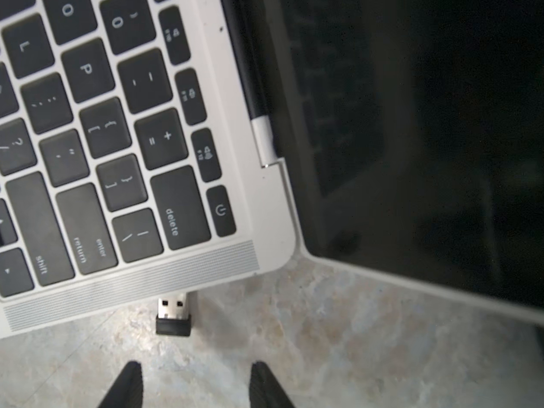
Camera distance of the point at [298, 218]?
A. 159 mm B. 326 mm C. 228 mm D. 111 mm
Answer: D. 111 mm
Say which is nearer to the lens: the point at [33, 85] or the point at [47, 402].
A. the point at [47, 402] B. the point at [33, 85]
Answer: B. the point at [33, 85]
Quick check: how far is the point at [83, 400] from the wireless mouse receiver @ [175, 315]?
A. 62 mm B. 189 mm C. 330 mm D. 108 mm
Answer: A. 62 mm
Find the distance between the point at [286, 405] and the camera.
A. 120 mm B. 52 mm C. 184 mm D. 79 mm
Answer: D. 79 mm
